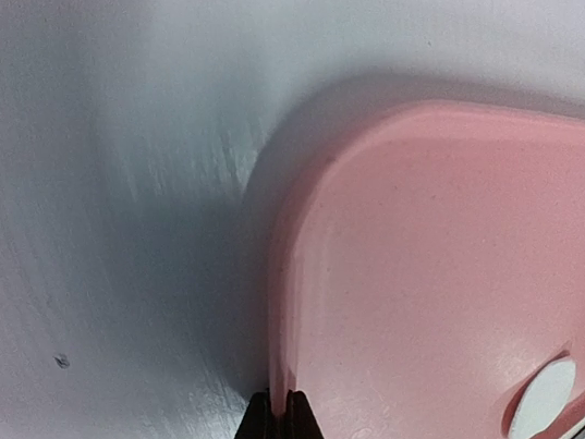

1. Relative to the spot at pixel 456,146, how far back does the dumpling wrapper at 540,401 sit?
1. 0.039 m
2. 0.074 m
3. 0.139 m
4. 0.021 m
2.
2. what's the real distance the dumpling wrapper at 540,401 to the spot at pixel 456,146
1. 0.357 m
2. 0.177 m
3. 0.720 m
2.
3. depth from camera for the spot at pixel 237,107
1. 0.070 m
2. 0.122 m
1.
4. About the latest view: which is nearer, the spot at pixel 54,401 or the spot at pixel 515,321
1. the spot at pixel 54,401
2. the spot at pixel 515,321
1.
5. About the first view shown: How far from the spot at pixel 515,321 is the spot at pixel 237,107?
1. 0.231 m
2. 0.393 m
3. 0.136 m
3.
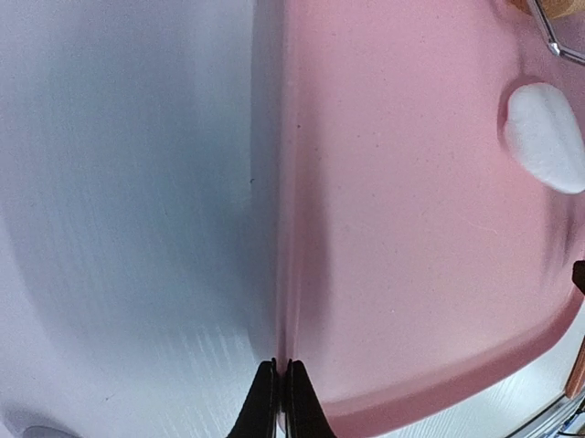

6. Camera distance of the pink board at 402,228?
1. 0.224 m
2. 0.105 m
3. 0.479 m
2.
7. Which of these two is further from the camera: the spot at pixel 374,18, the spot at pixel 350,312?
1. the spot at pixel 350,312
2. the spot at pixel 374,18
1.
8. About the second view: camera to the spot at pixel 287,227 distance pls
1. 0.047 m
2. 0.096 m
2.
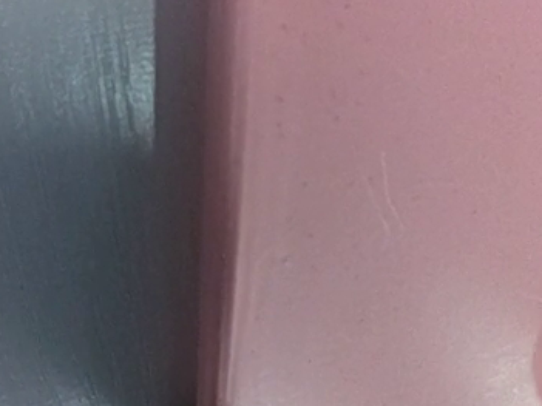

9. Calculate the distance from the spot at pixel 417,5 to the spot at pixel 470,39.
0.015 m
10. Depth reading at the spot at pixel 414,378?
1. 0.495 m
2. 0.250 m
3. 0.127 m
3.
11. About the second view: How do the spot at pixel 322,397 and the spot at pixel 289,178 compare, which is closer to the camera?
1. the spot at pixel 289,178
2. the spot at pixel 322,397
1.
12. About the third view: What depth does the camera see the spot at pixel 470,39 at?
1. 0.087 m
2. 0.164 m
1.
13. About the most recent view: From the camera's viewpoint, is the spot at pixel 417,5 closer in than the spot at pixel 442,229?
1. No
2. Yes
2.
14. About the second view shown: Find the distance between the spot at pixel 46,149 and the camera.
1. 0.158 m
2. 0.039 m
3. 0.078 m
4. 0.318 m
3.
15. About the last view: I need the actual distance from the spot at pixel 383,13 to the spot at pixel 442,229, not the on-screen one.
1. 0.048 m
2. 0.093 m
1.
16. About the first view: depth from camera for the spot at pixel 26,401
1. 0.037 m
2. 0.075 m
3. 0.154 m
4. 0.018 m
2.
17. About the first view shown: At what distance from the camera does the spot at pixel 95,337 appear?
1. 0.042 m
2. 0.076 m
2.
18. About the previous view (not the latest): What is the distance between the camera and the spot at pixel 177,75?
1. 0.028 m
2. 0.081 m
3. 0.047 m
2.
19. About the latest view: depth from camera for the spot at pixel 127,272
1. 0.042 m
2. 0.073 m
2.
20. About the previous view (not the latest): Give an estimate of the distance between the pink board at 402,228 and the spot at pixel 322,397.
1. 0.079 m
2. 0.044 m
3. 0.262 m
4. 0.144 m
1.
